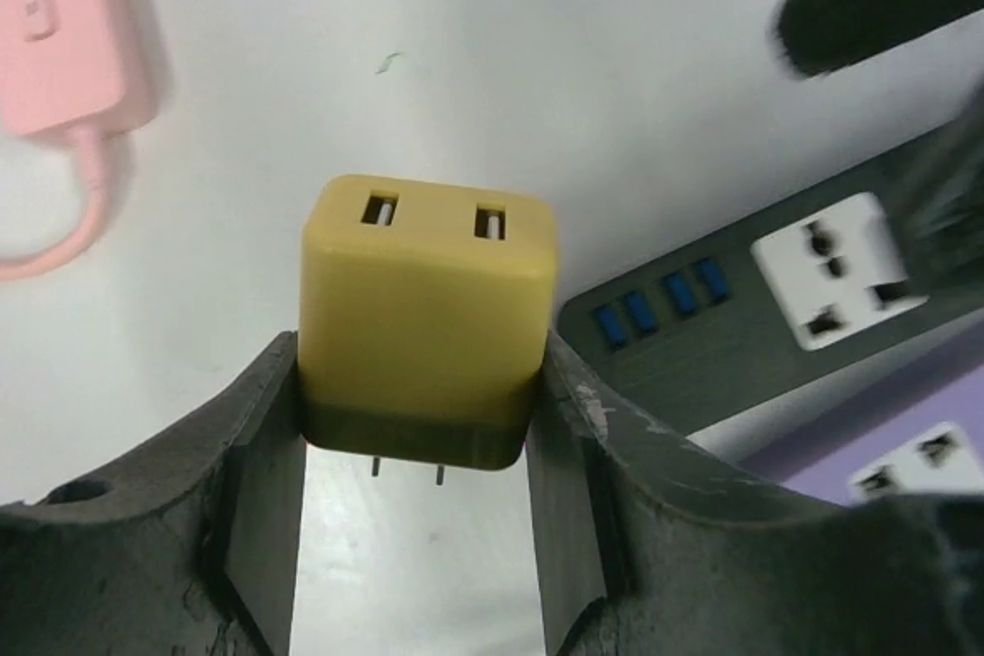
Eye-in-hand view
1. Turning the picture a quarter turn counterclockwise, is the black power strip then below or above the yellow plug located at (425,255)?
above
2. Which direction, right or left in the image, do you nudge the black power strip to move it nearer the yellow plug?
left
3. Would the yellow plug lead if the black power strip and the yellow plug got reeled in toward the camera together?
yes
